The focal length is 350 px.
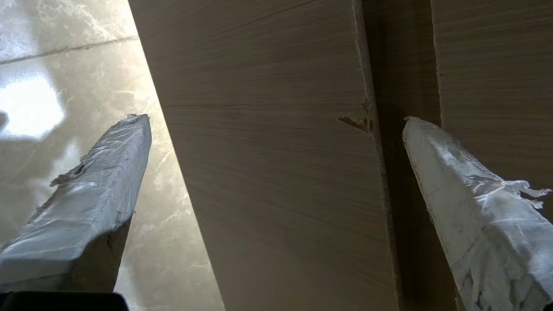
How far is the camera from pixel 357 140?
184 millimetres

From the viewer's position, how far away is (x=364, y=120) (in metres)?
0.179

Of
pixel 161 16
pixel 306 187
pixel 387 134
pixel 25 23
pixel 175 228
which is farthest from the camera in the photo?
pixel 175 228

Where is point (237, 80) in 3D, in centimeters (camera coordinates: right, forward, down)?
(-2.7, 23.7, -5.2)

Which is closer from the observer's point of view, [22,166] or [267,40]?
[267,40]

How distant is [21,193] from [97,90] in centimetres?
18.1

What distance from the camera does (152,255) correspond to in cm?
59.6

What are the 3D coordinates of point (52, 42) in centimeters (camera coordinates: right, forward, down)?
(-31.7, 46.5, -15.9)

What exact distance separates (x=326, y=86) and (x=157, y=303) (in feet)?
1.877

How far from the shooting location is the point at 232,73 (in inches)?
9.34

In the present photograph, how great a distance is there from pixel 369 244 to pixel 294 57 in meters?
0.111

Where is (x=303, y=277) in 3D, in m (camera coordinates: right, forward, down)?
(0.019, 0.260, 0.089)

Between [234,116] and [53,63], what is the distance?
37.1 centimetres

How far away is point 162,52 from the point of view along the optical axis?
0.307 meters

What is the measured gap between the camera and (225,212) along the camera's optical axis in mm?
326

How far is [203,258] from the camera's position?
66.5 cm

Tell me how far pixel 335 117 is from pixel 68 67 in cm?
45.7

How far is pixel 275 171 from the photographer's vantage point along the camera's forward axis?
0.240m

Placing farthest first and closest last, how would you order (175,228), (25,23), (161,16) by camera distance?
(175,228) > (25,23) > (161,16)

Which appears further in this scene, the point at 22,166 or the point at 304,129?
the point at 22,166

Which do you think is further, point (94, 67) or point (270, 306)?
point (94, 67)

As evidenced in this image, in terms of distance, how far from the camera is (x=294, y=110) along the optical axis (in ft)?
0.677

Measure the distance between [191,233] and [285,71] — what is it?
0.510 metres
